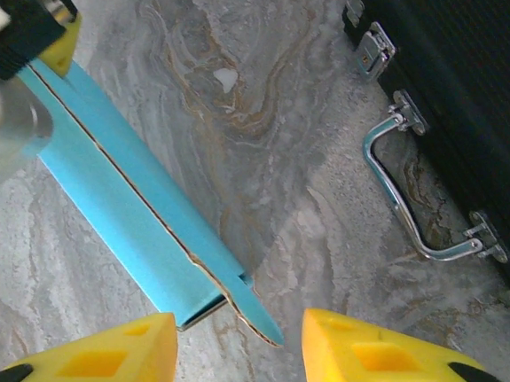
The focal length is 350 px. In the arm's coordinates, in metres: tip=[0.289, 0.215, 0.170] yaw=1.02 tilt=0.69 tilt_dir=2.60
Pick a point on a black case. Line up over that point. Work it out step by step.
Black case: pixel (452, 32)
Spot straight below the gripper: (242, 301)
Error right in the image: about 0.132 m
Error up in the image: about 0.157 m
Image right, in the arm's axes = (cos(yaw), sin(yaw)) = (cos(1.02), sin(1.02)) = (0.523, 0.852)
Image up, in the arm's axes = (-sin(yaw), cos(yaw)) = (-0.852, 0.523)
Move = error right * image right + error up * image up = 0.132 * (0.523, 0.852) + 0.157 * (-0.852, 0.523) = (-0.065, 0.195) m
Goal = tip + move = (0.289, 0.215) + (-0.065, 0.195) = (0.224, 0.410) m
Distance to move = sqrt((-0.065)^2 + 0.195^2) = 0.206 m
Lined up to begin with (within 0.02 m)? 0.206 >= 0.02, so no
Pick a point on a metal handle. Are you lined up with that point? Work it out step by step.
Metal handle: pixel (472, 245)
Spot straight below the gripper: (242, 301)
Error right in the image: about 0.147 m
Error up in the image: about 0.033 m
Image right, in the arm's axes = (cos(yaw), sin(yaw)) = (cos(1.02), sin(1.02)) = (0.523, 0.852)
Image up, in the arm's axes = (-sin(yaw), cos(yaw)) = (-0.852, 0.523)
Move = error right * image right + error up * image up = 0.147 * (0.523, 0.852) + 0.033 * (-0.852, 0.523) = (0.049, 0.143) m
Goal = tip + move = (0.289, 0.215) + (0.049, 0.143) = (0.338, 0.358) m
Distance to move = sqrt(0.049^2 + 0.143^2) = 0.151 m
Lined up (within 0.02 m)? 0.151 >= 0.02, so no
